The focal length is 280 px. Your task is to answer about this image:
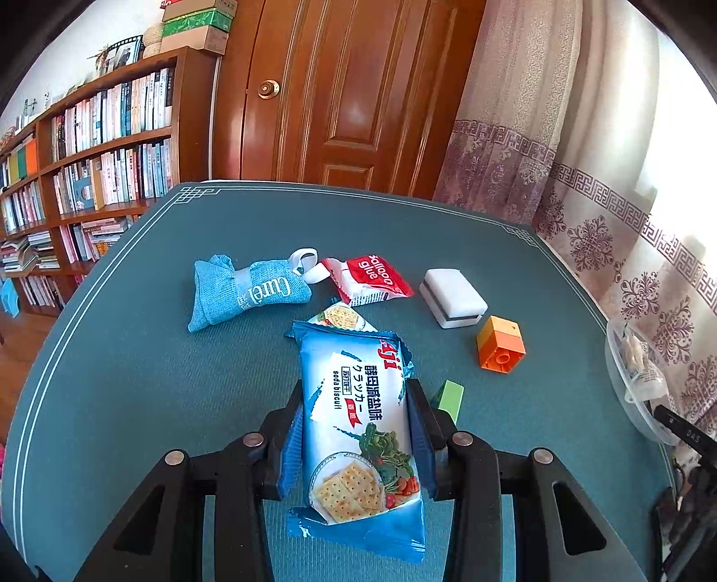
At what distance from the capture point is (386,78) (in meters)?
0.660

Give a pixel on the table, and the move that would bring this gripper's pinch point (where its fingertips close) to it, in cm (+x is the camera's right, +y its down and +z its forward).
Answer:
(135,381), offset (-17.1, 1.6, 2.3)

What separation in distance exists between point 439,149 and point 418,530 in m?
1.067

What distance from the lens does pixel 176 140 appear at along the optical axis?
1.746 ft

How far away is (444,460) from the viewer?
71 mm

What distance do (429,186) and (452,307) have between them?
0.877 meters

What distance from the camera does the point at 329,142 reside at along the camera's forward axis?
80.5cm

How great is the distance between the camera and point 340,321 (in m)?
0.208

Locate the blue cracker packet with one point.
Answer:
(359, 425)

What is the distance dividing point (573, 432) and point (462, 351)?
14.5 centimetres

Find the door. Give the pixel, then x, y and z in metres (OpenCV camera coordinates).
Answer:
(350, 90), at (-0.035, -0.738, 0.684)

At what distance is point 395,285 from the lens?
250 millimetres

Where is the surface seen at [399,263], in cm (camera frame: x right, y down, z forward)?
(4.6, -6.1, 32.2)

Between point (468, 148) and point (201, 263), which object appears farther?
point (468, 148)

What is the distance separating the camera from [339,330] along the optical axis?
122 mm

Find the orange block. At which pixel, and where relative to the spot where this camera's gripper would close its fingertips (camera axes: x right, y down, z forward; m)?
(500,343), offset (0.117, -0.011, 0.079)

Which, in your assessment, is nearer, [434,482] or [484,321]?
[434,482]

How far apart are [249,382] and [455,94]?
105.8 cm

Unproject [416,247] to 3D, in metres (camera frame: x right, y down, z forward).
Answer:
(0.076, -0.091, 0.359)

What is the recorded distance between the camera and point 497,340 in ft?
0.694

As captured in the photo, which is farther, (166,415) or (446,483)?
(166,415)
